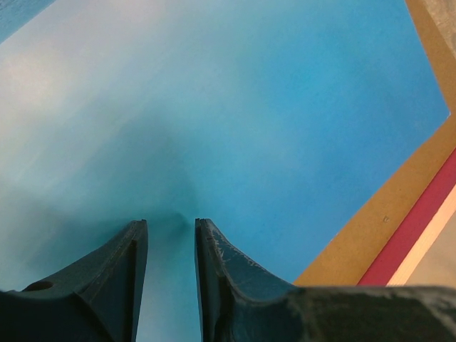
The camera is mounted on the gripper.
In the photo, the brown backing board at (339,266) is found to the right of the gripper.
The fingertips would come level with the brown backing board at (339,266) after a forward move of 8 millimeters.
